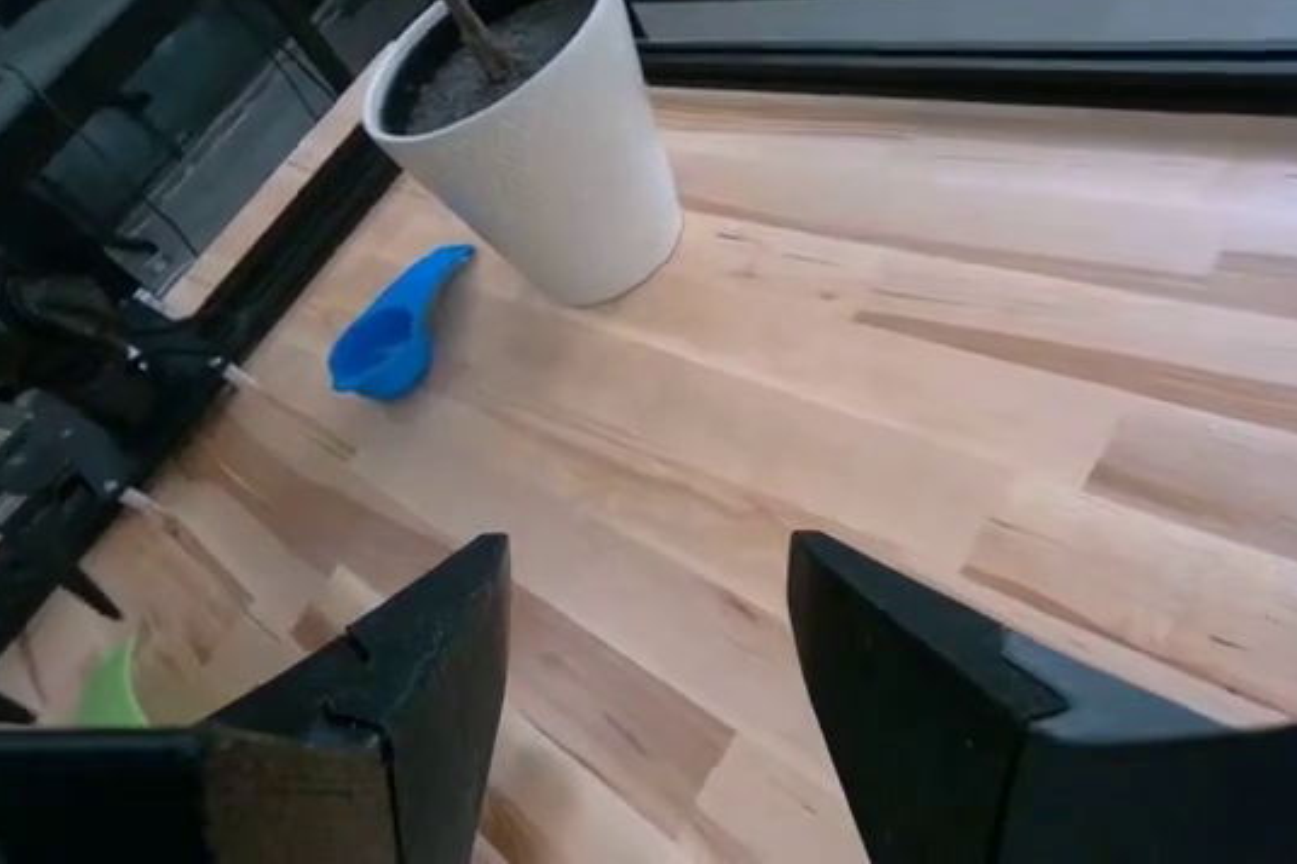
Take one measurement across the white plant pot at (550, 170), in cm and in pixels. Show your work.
Real size ≈ 11.6 cm
Edge pixels: (417, 181), (653, 114)
Size in pixels = √((653 - 417)² + (181 - 114)²) = 245 px
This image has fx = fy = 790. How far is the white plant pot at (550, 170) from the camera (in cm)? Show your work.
Distance from the camera = focal length · real size / size in pixels = 790 · 11.6 / 245 = 37.4 cm
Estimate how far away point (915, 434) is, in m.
0.313
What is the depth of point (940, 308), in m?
0.338
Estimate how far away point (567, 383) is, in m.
0.416
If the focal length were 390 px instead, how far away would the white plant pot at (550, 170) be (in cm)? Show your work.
Distance from the camera = focal length · real size / size in pixels = 390 · 11.6 / 245 = 18.5 cm
